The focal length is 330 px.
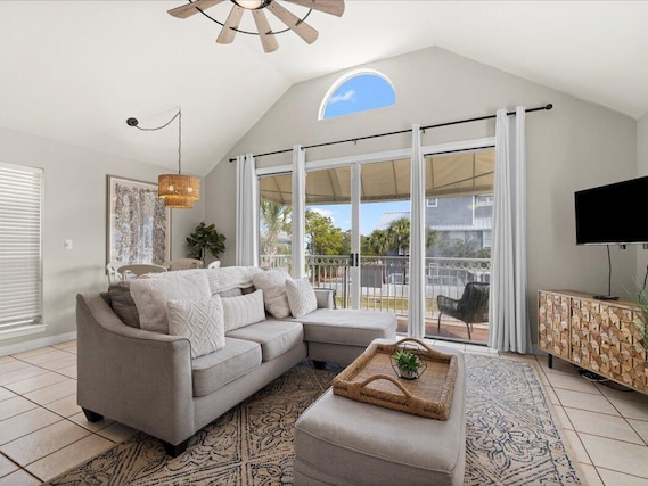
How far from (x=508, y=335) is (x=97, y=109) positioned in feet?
17.0

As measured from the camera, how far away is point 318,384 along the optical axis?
8.76 feet

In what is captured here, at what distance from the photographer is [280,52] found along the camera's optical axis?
4134mm

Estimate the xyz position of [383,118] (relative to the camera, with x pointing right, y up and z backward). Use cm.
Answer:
(77, 161, -422)

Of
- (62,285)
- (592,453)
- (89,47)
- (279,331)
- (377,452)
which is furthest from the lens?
(62,285)

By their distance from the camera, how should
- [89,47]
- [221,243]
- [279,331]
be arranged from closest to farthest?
1. [279,331]
2. [89,47]
3. [221,243]

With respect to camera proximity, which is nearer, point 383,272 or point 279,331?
point 279,331

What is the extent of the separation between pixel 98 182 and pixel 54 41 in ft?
5.61

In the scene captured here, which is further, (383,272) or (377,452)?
(383,272)

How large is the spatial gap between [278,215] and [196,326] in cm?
327

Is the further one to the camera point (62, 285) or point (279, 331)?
point (62, 285)

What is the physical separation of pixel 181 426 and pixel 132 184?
12.8 feet

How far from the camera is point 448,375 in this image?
1713 mm

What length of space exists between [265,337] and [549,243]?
9.92 feet

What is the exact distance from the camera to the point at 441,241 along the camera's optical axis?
3.94 meters

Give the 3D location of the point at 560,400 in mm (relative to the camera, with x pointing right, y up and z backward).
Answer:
(1772, -1174, -2415)

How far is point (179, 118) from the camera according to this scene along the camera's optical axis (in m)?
4.41

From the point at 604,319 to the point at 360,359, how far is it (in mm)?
1993

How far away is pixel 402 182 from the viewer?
416 centimetres

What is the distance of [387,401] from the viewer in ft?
4.78

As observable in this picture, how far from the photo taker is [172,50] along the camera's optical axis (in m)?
3.57

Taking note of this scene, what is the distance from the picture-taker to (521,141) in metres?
3.40

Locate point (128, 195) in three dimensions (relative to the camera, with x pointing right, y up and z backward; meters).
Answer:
(-2.71, 0.66, -4.54)
